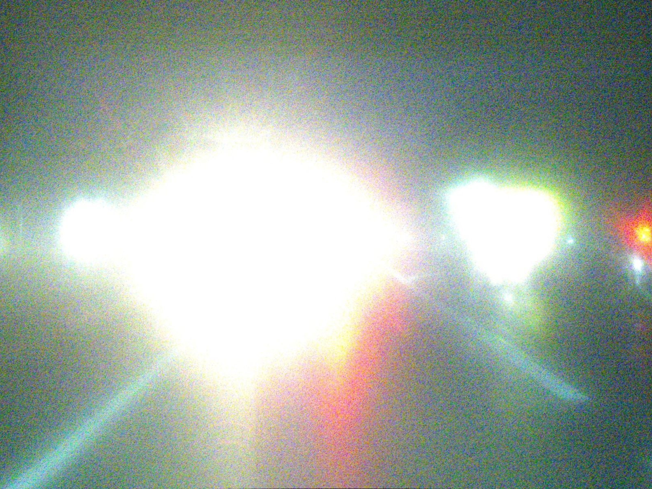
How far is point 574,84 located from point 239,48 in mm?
29908

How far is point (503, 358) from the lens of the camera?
5255 centimetres

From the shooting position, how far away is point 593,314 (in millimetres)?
52105

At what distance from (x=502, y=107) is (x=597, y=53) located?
27632 mm

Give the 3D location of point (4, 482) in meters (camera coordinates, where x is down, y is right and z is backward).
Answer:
(1.32, -1.79, -7.81)

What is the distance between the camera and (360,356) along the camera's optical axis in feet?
80.1

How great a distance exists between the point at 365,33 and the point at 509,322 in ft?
91.8

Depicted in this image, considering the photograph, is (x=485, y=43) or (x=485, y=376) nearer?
(x=485, y=43)

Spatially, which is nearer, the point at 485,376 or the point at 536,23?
the point at 536,23

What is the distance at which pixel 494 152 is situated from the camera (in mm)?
57671

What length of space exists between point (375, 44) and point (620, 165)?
3023 cm

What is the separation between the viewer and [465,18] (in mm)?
25653

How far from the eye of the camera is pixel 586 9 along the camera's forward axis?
2262cm

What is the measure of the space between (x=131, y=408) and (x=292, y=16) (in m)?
16.3

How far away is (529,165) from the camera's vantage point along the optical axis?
57526mm

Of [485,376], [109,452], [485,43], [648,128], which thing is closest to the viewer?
[109,452]

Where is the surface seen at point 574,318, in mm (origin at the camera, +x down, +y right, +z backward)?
(3033, 10210, -57233)

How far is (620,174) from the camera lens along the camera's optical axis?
57.0 meters

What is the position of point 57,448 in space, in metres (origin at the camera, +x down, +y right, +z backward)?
(1.28, -1.70, -8.84)

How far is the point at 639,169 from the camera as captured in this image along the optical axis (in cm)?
5670

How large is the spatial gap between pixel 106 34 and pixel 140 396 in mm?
19521

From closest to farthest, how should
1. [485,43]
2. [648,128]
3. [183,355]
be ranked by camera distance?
[183,355], [485,43], [648,128]
